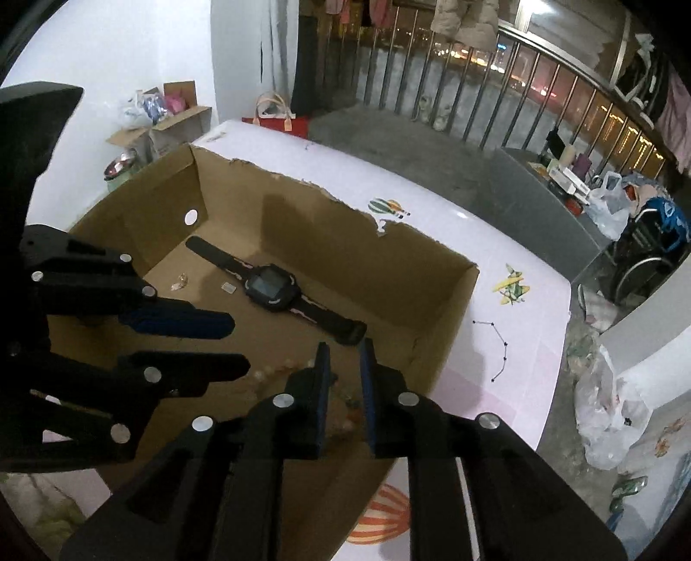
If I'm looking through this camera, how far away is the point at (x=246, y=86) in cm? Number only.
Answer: 95.0
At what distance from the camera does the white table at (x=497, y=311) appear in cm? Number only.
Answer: 26.7
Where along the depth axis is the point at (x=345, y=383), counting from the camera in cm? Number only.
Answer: 21.3
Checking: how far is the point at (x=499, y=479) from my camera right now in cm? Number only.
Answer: 4.3
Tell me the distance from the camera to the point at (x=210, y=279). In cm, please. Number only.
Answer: 26.1
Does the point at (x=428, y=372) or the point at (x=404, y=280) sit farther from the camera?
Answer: point at (x=404, y=280)
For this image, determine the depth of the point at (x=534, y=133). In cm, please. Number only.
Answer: 129.9
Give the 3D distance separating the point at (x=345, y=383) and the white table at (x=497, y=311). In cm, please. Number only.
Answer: 19.1
